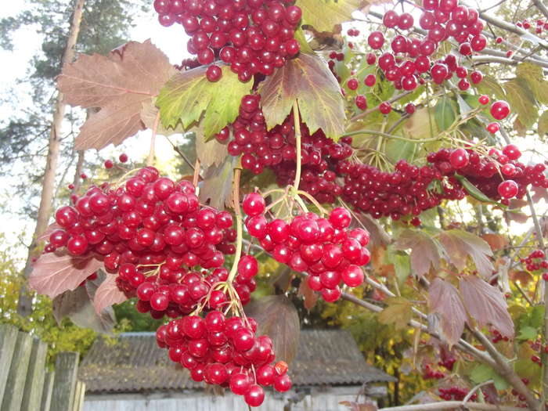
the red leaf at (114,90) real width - 7.5 cm.
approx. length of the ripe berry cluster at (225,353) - 7.0 cm.
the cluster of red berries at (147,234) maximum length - 9.3 cm.
